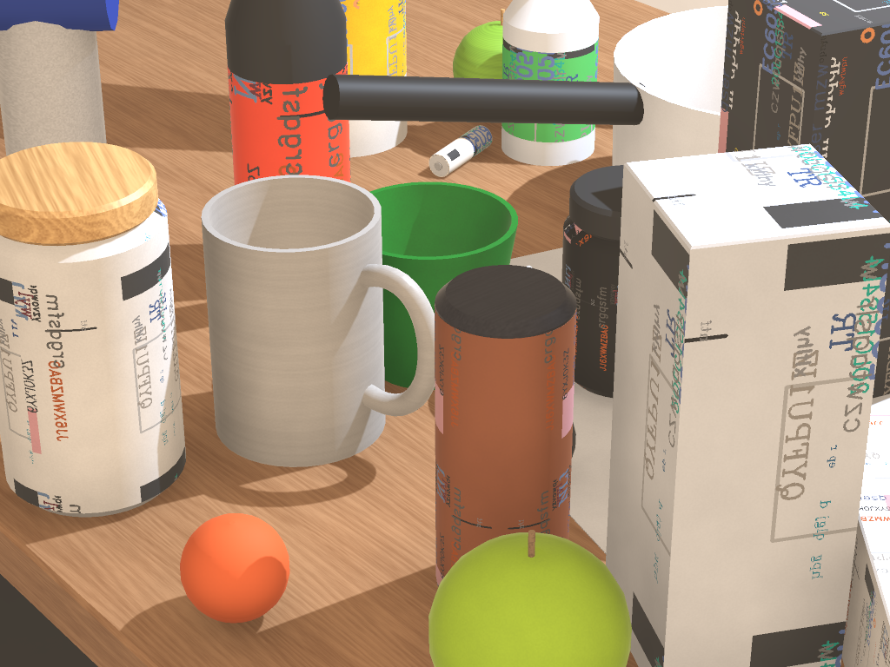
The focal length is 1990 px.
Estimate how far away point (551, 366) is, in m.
0.730
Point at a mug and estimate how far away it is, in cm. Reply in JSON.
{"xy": [304, 320], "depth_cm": 84.5}
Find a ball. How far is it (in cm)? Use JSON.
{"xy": [235, 568], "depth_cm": 75.7}
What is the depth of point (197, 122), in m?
1.223
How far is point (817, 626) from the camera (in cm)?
73.3
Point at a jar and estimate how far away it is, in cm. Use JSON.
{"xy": [87, 331], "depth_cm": 79.7}
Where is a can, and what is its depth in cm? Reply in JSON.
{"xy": [502, 407], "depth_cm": 73.2}
